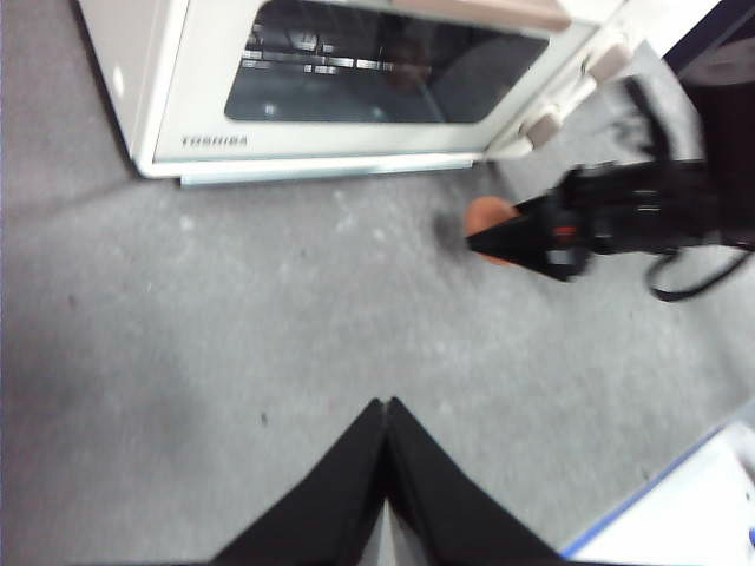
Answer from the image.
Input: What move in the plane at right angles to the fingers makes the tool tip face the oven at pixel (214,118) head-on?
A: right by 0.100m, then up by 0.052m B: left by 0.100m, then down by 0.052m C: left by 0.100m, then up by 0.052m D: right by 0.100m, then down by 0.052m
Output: C
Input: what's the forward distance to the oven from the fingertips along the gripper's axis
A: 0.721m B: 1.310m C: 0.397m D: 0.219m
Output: D
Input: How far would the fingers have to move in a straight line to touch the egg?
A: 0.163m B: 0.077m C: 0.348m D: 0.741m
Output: C
